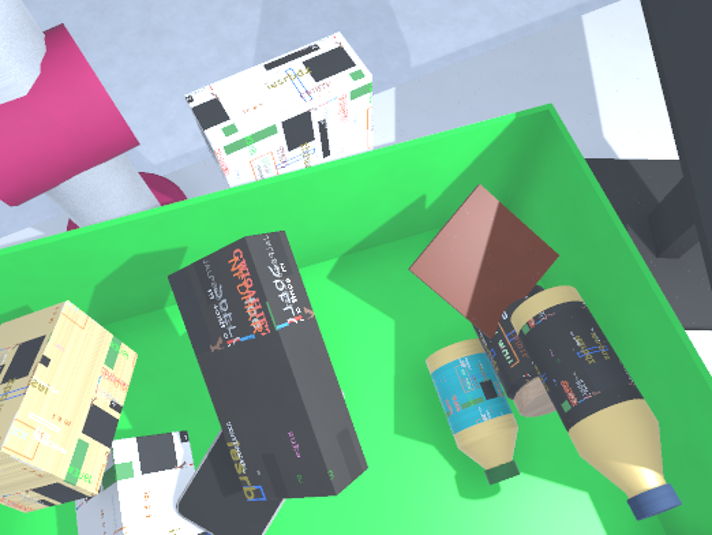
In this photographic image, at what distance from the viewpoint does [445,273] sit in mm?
457

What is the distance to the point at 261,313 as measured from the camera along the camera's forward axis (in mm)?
336

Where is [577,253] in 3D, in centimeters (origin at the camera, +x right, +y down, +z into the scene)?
(21.0, -1.3, 48.7)

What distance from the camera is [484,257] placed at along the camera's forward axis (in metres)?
0.459

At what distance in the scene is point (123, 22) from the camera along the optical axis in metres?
1.822

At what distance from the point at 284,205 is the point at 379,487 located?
0.922ft

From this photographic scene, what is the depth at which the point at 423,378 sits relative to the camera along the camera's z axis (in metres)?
0.537

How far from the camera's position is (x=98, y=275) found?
19.23 inches

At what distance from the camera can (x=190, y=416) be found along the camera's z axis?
529mm

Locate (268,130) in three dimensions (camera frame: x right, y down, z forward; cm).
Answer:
(-7.4, -11.5, 45.2)

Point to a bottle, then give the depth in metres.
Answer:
[476, 407], 0.464 metres

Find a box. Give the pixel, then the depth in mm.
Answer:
(268, 370), 341 mm

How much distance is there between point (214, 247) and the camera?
1.661ft
